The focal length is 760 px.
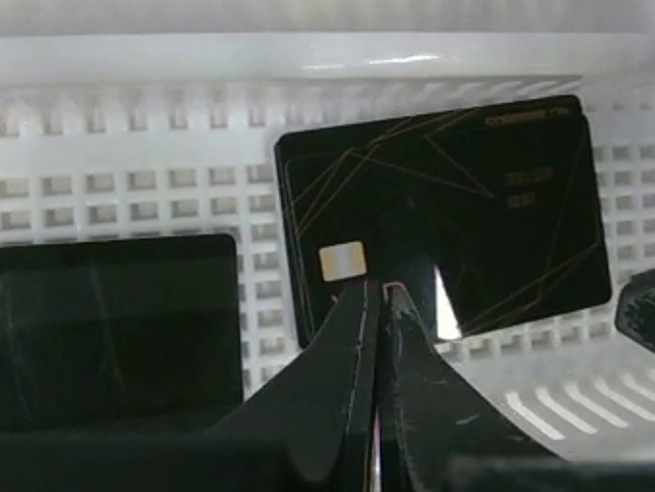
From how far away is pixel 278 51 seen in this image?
15.3 cm

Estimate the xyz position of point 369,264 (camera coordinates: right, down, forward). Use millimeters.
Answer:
(11, 5, 192)

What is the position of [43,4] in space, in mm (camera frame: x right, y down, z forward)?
(-66, -57, 178)

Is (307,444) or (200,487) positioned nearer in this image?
(200,487)

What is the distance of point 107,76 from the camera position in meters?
0.146

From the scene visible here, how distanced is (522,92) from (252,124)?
72 millimetres

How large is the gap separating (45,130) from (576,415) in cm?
16.2

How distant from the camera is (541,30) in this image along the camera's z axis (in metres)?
0.208

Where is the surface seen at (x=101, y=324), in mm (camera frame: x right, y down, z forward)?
(-53, 18, 183)

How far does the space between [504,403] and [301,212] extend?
8.1 cm

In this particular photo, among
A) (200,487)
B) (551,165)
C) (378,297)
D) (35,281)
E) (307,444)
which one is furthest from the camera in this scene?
(551,165)

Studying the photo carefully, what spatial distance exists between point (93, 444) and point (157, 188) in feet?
0.507

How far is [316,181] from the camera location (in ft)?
0.615

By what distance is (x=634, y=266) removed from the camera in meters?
0.219

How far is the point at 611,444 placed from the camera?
0.219m

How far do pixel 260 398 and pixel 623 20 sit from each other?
0.175 meters

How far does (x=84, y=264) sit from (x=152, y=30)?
2.31 inches

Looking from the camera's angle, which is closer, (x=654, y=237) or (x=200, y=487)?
(x=200, y=487)

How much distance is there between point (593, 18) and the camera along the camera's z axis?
0.693 ft

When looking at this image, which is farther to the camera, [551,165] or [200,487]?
[551,165]

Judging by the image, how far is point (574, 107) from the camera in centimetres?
20.1

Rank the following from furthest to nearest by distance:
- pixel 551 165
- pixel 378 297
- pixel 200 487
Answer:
pixel 551 165 → pixel 378 297 → pixel 200 487

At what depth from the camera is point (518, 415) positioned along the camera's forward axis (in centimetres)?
21.4
